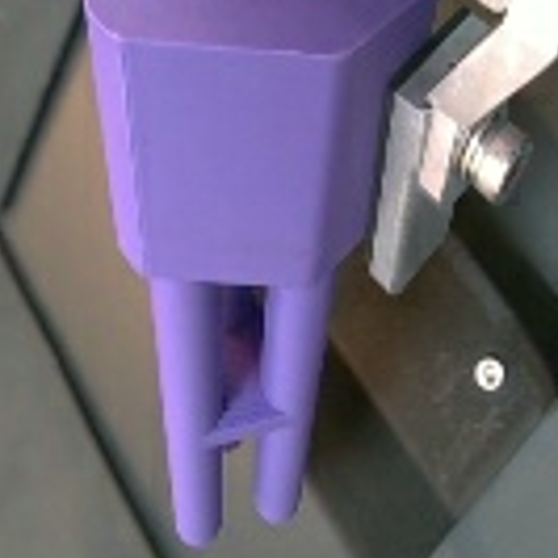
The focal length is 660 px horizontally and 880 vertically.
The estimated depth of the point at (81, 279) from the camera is 15.6 inches.
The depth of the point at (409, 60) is 4.3 inches.
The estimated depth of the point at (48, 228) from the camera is 16.2 inches.
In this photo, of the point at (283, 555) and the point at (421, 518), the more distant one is the point at (283, 555).
